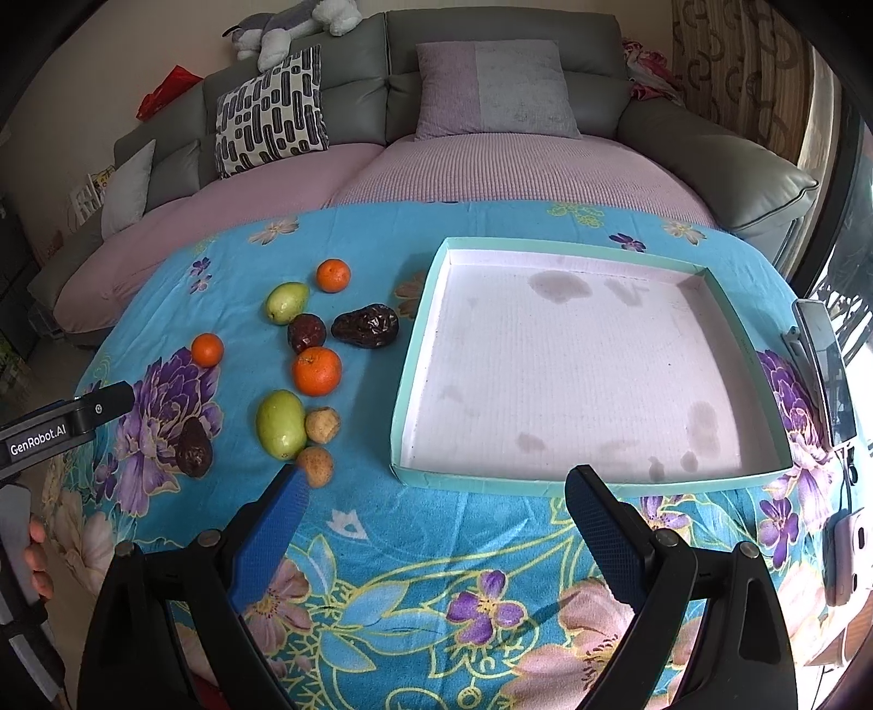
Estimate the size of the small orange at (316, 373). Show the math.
Real size ≈ 3.6 cm
Endpoints: (316, 347), (316, 396)
Size in the image = 396 - 347 = 49 px
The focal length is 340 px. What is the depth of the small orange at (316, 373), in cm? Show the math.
Depth = focal length · real size / size in the image = 340 · 3.6 / 49 = 25.0 cm
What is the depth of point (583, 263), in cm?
29.4
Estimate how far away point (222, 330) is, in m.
0.312
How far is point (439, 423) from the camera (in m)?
0.220
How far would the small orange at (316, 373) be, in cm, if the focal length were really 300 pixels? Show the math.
Depth = focal length · real size / size in the image = 300 · 3.6 / 49 = 22.0 cm
